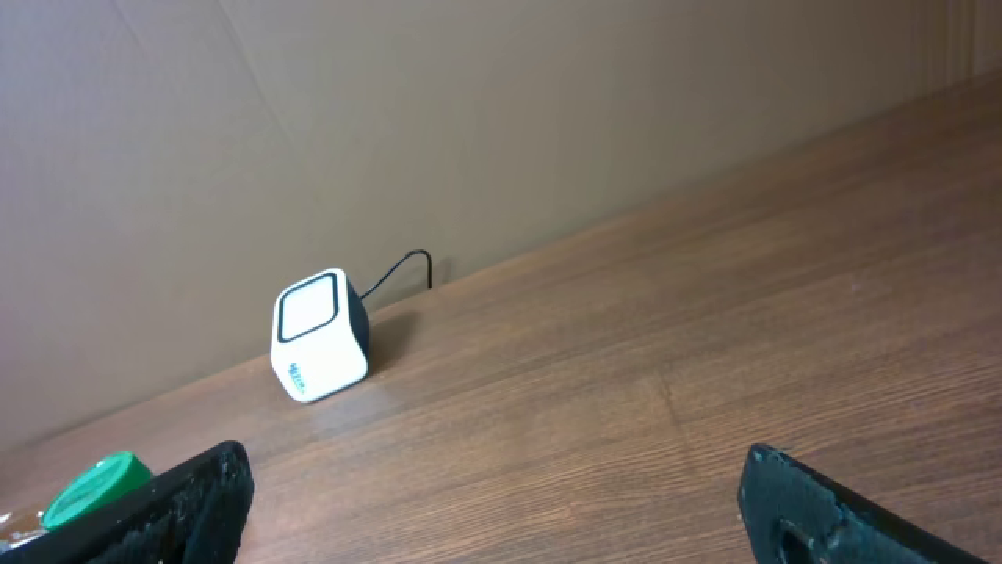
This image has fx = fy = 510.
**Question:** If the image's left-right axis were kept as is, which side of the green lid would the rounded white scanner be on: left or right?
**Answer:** Right

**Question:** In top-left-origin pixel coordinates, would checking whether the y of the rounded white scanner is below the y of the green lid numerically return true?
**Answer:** Yes

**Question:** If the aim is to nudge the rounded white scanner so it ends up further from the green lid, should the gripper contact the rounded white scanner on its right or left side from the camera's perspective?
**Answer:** Left

